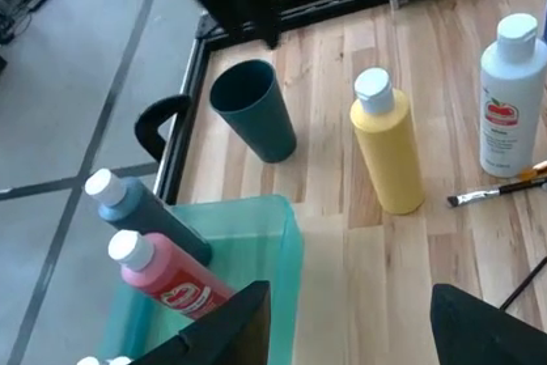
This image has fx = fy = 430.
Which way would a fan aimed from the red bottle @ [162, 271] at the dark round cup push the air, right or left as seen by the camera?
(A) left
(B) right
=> B
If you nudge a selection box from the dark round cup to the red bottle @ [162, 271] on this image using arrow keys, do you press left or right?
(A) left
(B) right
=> A
